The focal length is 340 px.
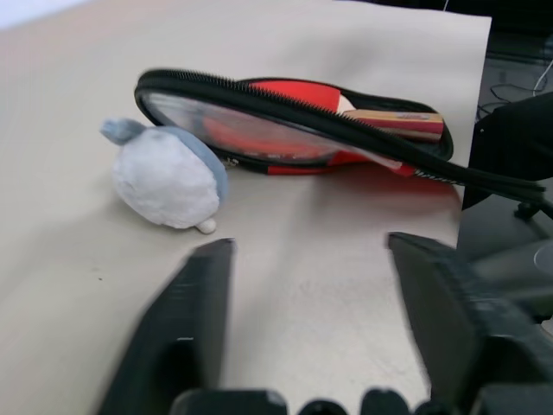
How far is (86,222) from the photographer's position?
23.5cm

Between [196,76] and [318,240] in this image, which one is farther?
[318,240]

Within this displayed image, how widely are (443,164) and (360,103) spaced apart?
0.660 feet

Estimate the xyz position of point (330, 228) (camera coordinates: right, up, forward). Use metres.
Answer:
(0.036, -0.014, 0.230)

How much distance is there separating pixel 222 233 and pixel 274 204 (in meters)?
0.044

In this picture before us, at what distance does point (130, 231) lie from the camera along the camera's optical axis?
9.07 inches

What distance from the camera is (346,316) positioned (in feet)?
0.622

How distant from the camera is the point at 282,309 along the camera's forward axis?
0.192m

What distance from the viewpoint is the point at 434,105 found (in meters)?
0.377

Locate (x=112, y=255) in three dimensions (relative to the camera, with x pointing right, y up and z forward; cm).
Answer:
(-10.6, -3.0, 21.8)

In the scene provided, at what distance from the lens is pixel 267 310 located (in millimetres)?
192

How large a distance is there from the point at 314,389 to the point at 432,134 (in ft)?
0.751

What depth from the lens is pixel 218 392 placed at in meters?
0.058

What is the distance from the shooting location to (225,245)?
0.337ft

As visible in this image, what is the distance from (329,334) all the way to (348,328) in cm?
1.1

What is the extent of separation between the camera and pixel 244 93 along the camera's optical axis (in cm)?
13.8

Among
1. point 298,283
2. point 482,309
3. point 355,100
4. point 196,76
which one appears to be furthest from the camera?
point 355,100

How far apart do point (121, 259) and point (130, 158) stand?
0.066m

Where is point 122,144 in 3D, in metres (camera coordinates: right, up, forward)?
(-0.094, 0.039, 0.206)

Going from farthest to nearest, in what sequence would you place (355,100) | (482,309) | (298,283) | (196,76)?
(355,100)
(298,283)
(196,76)
(482,309)

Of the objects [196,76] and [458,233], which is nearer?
[196,76]

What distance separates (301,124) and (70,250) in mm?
175
